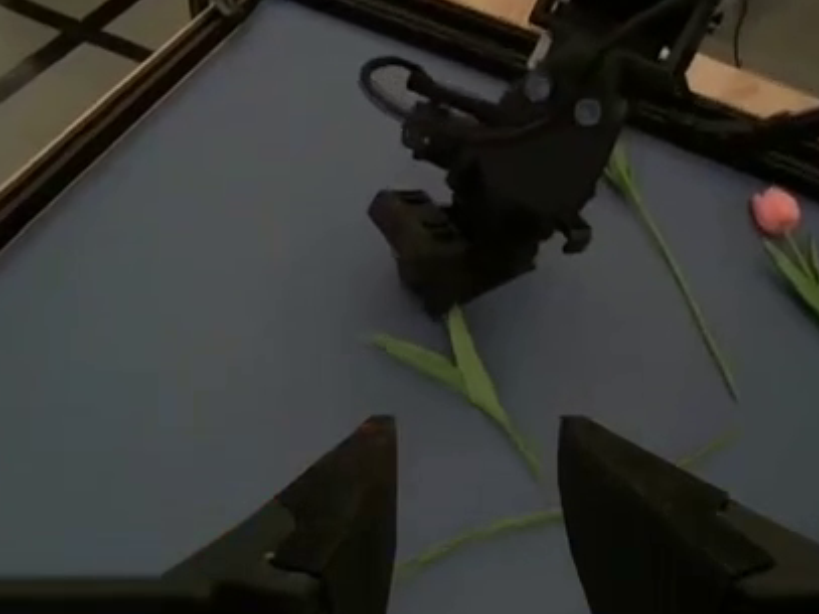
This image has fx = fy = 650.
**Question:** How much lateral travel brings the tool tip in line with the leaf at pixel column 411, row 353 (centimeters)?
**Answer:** 1.9 to the left

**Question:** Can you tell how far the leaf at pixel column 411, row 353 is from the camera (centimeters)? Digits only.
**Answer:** 46.1

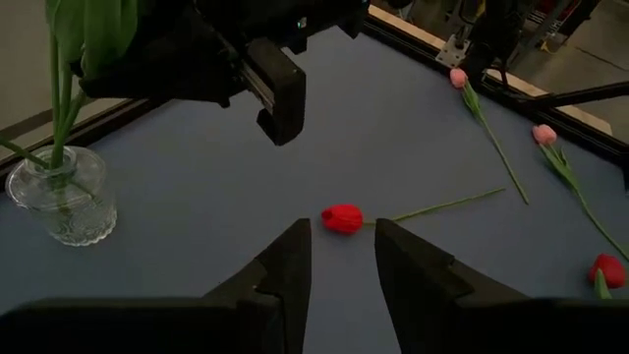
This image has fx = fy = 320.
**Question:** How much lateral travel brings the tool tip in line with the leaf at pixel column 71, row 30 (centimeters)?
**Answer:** 14.1 to the left

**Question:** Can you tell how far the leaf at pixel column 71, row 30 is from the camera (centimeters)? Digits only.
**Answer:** 16.7

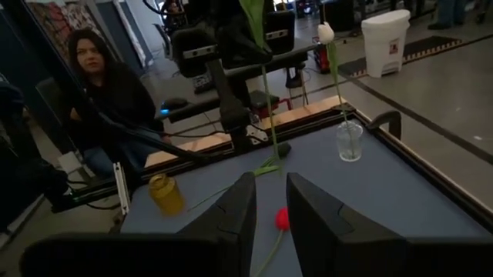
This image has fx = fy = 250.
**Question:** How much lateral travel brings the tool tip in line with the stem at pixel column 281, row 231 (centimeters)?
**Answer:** 5.7 to the right

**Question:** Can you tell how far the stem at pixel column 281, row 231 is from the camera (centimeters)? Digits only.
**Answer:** 51.6

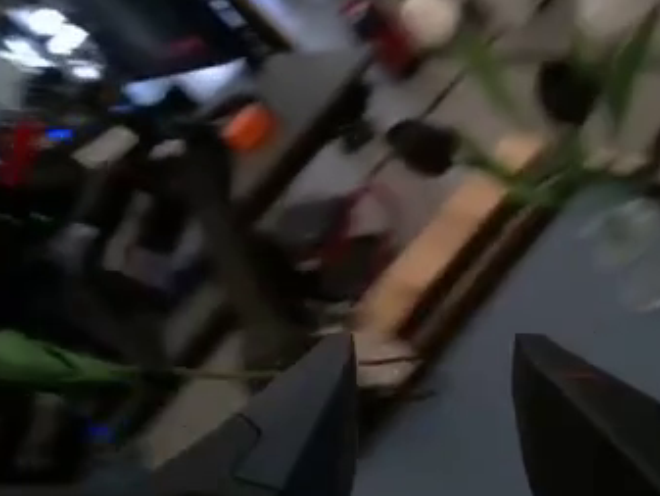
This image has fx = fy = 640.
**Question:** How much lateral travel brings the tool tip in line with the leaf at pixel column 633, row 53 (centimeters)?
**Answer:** 14.8 to the right

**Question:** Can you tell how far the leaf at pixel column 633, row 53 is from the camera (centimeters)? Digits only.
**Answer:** 39.8

